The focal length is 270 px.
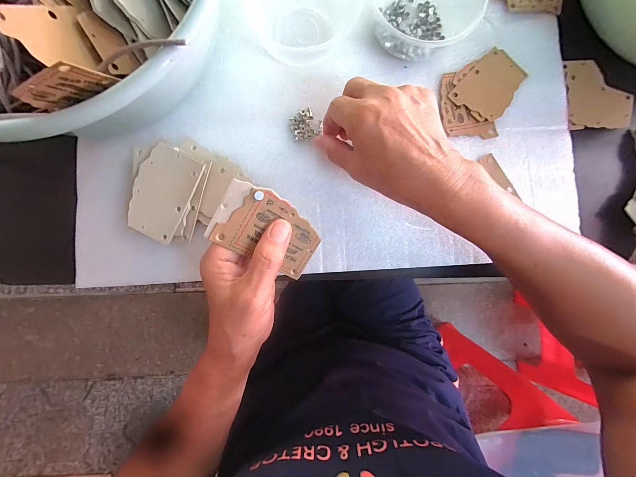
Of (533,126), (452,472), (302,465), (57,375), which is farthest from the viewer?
(57,375)

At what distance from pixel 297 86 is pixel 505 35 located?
23.5 centimetres

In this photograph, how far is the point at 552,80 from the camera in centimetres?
30.0

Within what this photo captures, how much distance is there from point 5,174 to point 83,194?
86mm

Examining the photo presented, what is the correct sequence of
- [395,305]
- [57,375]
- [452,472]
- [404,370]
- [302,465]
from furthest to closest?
[57,375] > [395,305] > [404,370] > [302,465] > [452,472]

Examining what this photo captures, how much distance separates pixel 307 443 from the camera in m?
0.237

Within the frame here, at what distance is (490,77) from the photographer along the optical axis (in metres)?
0.292

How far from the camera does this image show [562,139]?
0.292 m

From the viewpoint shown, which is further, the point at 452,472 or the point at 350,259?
the point at 350,259

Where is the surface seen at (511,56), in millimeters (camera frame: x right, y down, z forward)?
(212, -198, 296)

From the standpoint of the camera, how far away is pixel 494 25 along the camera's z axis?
0.299 metres

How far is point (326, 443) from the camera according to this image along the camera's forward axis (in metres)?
0.237

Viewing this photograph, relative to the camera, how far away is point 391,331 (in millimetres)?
422

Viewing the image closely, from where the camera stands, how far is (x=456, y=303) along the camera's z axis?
103.9 centimetres

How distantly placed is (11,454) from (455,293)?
5.595 feet

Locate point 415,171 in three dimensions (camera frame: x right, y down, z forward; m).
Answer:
(0.072, -0.049, 0.201)

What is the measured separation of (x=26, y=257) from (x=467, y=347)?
103.2cm

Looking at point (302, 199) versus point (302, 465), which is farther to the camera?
point (302, 199)

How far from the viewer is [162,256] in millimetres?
272

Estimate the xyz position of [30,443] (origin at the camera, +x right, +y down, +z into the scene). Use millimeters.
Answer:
(-1031, 734, 971)

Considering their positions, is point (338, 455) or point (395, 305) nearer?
point (338, 455)

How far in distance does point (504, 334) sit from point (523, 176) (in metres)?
0.991

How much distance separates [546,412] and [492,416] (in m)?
0.529
